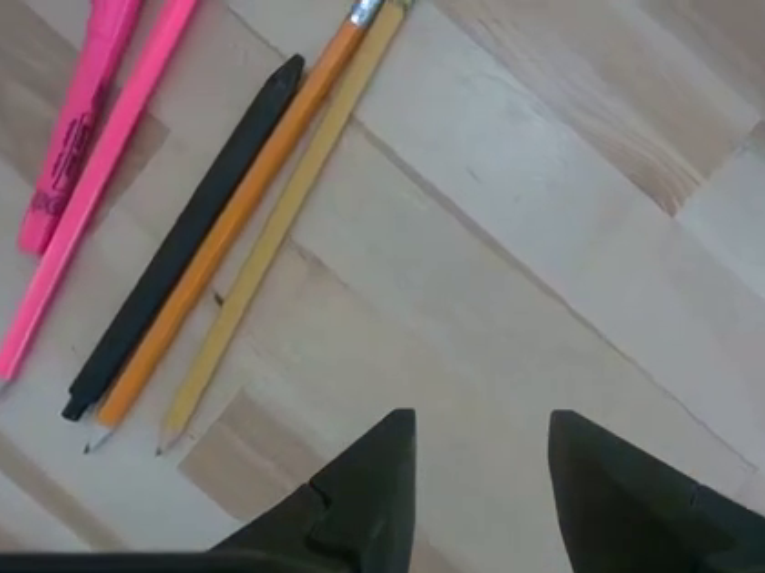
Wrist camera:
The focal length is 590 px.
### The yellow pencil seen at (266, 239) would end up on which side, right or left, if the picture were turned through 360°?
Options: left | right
left

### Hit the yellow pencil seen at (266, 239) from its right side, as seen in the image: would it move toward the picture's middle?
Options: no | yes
no

